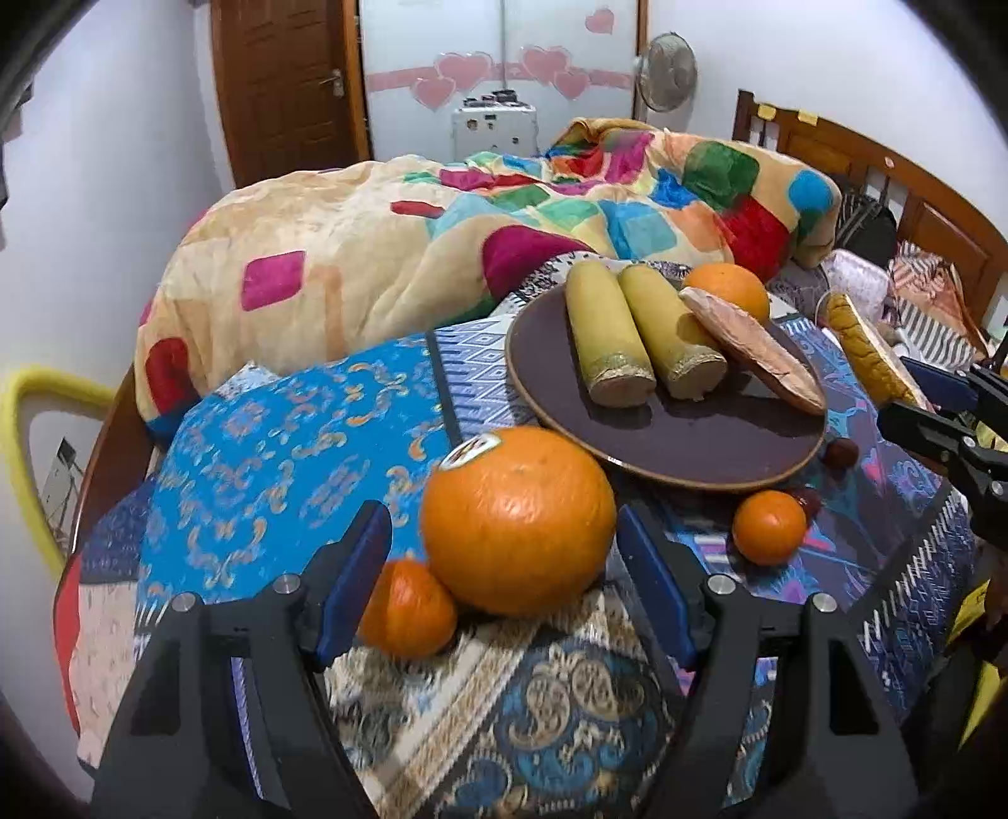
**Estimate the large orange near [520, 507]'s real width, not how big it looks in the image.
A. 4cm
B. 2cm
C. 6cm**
C. 6cm

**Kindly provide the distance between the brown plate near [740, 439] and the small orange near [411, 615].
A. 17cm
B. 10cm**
A. 17cm

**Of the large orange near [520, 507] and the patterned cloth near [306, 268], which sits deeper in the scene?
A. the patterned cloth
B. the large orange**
A. the patterned cloth

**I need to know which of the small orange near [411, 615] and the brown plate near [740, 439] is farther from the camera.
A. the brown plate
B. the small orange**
A. the brown plate

